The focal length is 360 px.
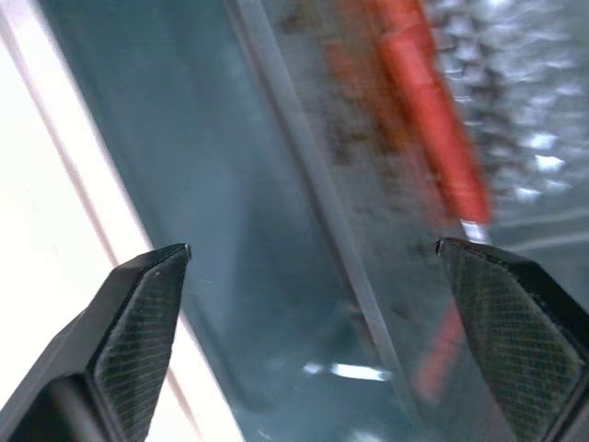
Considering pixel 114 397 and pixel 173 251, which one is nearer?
pixel 114 397

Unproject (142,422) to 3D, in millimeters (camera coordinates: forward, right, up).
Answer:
(71, -29, -40)

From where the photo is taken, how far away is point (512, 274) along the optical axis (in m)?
0.07

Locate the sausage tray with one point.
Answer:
(516, 119)

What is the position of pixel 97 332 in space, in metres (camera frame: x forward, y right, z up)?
(0.061, -0.033, -0.019)

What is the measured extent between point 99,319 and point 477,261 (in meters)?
0.08

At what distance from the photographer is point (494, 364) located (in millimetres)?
76

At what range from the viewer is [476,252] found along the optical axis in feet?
0.28

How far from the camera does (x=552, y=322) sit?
61 millimetres

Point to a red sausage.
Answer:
[433,128]

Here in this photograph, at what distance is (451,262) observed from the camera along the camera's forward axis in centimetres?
9.7

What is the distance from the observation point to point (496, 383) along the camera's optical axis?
7.5 centimetres

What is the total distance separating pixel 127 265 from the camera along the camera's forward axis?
0.254ft

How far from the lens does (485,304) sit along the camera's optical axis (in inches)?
3.11

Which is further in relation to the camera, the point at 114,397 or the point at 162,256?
the point at 162,256

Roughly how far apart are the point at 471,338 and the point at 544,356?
0.97 inches

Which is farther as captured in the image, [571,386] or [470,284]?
[470,284]
